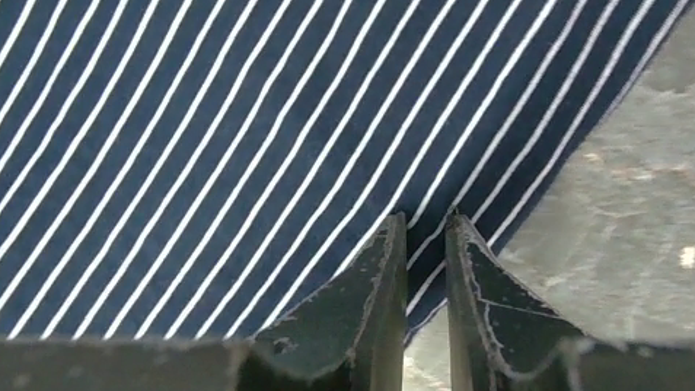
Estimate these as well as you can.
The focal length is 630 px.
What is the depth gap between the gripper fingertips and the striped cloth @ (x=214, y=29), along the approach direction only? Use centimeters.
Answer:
3.5 cm
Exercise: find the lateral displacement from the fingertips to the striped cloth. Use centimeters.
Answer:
5.0 cm left
